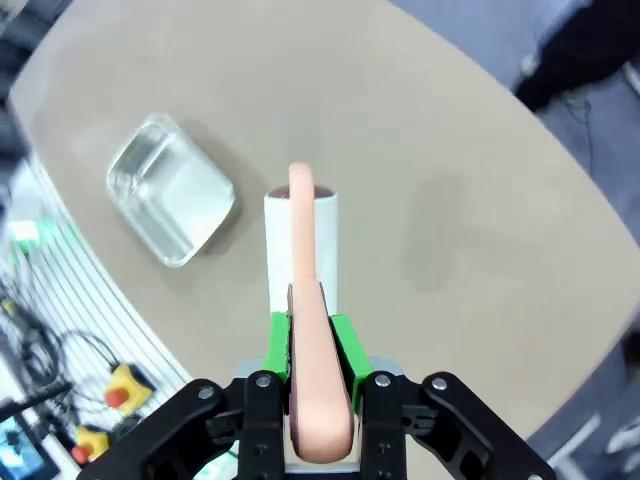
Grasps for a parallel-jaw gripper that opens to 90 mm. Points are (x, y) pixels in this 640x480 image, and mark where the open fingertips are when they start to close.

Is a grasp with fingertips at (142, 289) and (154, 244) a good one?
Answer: No

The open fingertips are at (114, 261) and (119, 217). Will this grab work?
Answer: No

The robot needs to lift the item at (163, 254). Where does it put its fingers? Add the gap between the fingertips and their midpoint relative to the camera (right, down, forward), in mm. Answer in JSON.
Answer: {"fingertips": [[142, 243], [162, 216]], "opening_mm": 49, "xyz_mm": [-228, -23, 454]}

